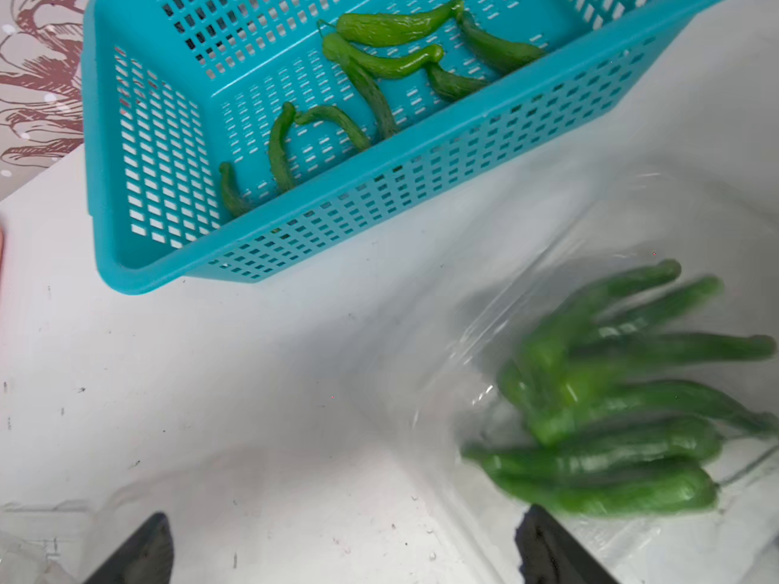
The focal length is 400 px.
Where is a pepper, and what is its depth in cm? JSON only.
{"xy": [373, 29], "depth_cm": 31.4}
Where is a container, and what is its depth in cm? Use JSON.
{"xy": [693, 563], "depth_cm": 18.5}
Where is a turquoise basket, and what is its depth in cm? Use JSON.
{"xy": [201, 39], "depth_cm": 34.7}
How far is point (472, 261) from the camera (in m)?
0.257
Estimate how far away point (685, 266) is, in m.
0.217
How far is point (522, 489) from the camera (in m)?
0.200
